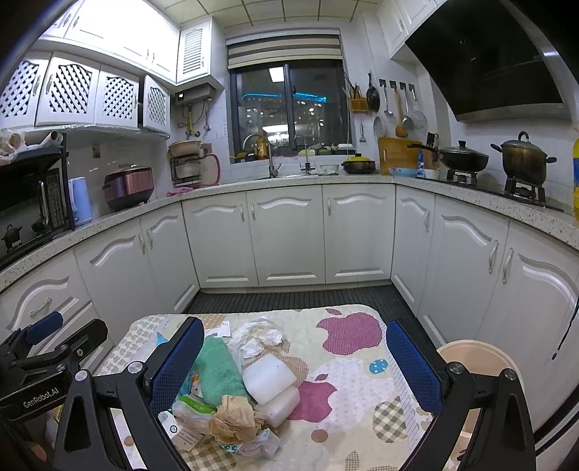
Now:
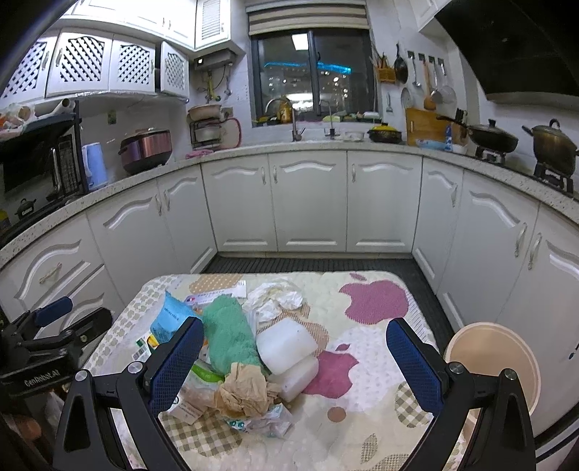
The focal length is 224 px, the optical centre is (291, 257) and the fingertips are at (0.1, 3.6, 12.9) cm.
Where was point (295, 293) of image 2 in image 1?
[275, 331]
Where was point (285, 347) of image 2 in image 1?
[269, 379]
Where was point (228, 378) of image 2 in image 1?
[220, 408]
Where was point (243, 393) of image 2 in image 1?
[234, 420]
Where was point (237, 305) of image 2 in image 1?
[223, 344]
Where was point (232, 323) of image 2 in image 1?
[219, 361]
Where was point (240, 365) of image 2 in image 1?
[229, 397]
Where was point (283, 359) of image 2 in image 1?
[267, 390]
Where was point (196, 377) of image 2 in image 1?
[191, 409]
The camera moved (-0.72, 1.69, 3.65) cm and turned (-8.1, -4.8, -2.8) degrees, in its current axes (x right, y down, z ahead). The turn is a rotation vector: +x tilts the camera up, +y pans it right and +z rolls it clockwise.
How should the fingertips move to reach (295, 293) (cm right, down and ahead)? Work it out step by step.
In image 1: (275, 331)
Lens distortion: small
Corrected for the turn = (275, 331) rotated by (8.1, 4.8, 2.8) degrees = (291, 297)
Disparity in x = 291 - 295 = -4 px, too small to triangulate
Depth by eye ≈ 37.9 cm
Right of the camera = (x - centre x) × depth / focal length = (295 - 291) × 37.9 / 224 = 0.7 cm
Down from the camera = (y - centre y) × depth / focal length = (293 - 257) × 37.9 / 224 = 6.1 cm
From the fingertips = (right, down, depth) - fingertips = (0.7, 6.1, 37.9) - (0.1, 3.6, 12.9) = (0.6, 2.5, 25.0) cm
Would the fingertips close on that exact spot? no
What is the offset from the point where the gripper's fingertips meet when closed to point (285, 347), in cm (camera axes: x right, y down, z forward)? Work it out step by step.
In image 1: (269, 379)
Lens distortion: too large to triangulate
Depth by eye ≈ 22.3 cm
Right of the camera ≈ -0.6 cm
Down from the camera ≈ 9.5 cm
From the fingertips = (right, down, depth) - fingertips = (-0.6, 9.5, 22.3) - (0.1, 3.6, 12.9) = (-0.7, 5.9, 9.4) cm
Would the fingertips close on that exact spot? no
